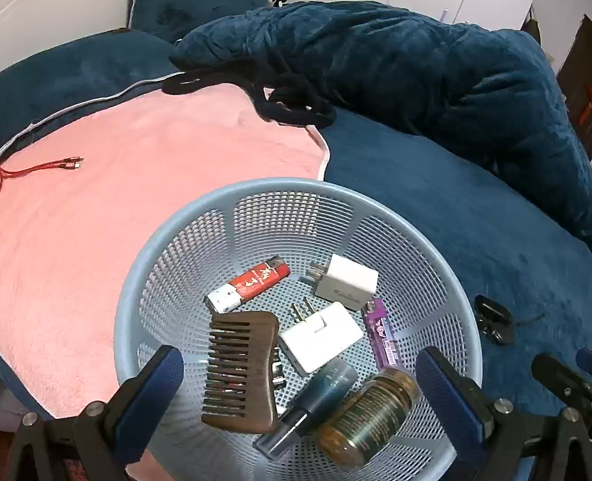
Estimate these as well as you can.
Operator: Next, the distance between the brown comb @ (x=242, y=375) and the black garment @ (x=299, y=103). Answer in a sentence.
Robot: The real-world distance between the brown comb @ (x=242, y=375) and the black garment @ (x=299, y=103) is approximately 53.3cm.
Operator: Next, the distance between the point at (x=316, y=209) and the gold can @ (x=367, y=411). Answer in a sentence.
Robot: The real-world distance between the point at (x=316, y=209) and the gold can @ (x=367, y=411) is approximately 17.3cm.
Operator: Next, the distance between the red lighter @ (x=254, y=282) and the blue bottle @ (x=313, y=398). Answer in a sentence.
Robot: The real-world distance between the red lighter @ (x=254, y=282) and the blue bottle @ (x=313, y=398) is approximately 10.9cm.
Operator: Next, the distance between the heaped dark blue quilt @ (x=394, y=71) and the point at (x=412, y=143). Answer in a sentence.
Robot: The real-world distance between the heaped dark blue quilt @ (x=394, y=71) and the point at (x=412, y=143) is approximately 18.3cm.
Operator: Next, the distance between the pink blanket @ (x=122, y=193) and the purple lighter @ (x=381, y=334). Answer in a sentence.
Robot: The real-world distance between the pink blanket @ (x=122, y=193) and the purple lighter @ (x=381, y=334) is approximately 32.0cm.
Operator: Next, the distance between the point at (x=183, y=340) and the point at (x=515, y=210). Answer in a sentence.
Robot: The real-world distance between the point at (x=183, y=340) and the point at (x=515, y=210) is approximately 73.7cm.
